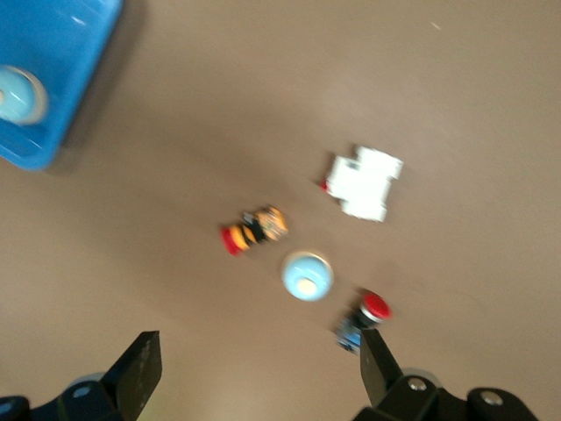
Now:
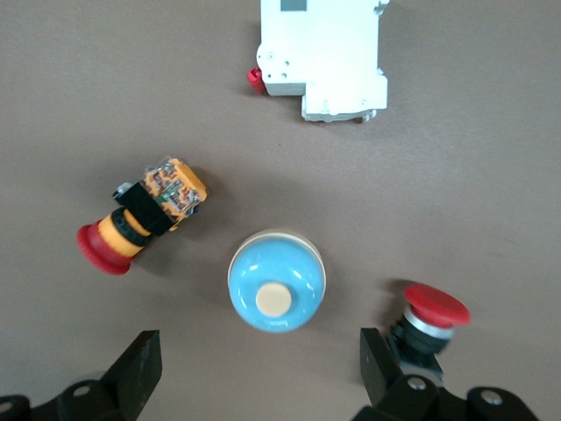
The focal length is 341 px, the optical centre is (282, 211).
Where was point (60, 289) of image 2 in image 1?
[195, 250]
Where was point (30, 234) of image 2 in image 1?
[188, 220]
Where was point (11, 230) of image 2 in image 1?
[179, 215]
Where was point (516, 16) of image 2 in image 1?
[457, 186]
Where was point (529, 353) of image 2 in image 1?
[416, 338]
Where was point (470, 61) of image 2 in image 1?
[429, 200]
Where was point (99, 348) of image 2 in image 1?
[207, 282]
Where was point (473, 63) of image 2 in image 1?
[430, 201]
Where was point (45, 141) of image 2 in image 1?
[209, 178]
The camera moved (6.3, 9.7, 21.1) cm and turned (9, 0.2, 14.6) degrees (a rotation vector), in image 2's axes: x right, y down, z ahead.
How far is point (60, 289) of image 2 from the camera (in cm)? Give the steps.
Same point in image 1: (195, 250)
Lens distortion: small
Without the rotation = (195, 250) rotated by (-9, -0.2, -14.6) degrees = (211, 327)
Parallax in x = 211 − 60 = 151 px
Pixels from centre = 211 − 282 = -71 px
Depth = (focal length × move right − pixels from centre × move ahead) ÷ parallax = (341 × 6.3 − (-71) × 21.1) ÷ 151 = (2148.3 − (-1498.1)) ÷ 151 = 3646.4 ÷ 151 = 24.1 cm
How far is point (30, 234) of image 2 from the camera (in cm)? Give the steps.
Same point in image 1: (188, 220)
Lens distortion: small
Without the rotation = (188, 220) rotated by (-9, -0.2, -14.6) degrees = (197, 298)
Parallax in x = 197 − 30 = 167 px
Pixels from centre = 197 − 282 = -85 px
Depth = (focal length × move right − pixels from centre × move ahead) ÷ parallax = (341 × 6.3 − (-85) × 21.1) ÷ 167 = (2148.3 − (-1793.5)) ÷ 167 = 3941.8 ÷ 167 = 23.6 cm
